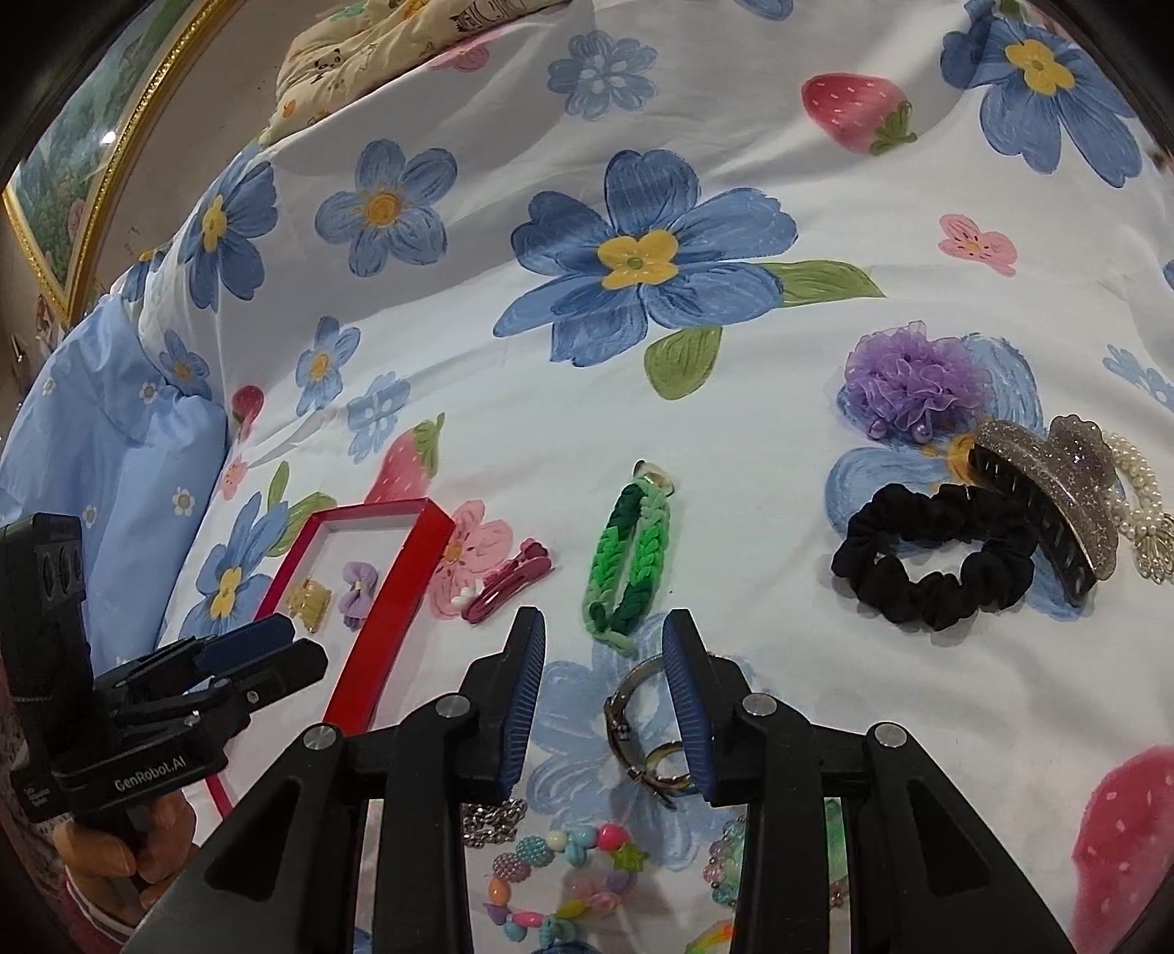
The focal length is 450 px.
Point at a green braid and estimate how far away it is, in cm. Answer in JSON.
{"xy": [642, 508], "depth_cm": 21.8}
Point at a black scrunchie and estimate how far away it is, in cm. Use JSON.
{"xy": [866, 558], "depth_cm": 14.9}
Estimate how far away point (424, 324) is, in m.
0.45
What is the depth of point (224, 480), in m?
0.56
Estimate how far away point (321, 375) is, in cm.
49.9
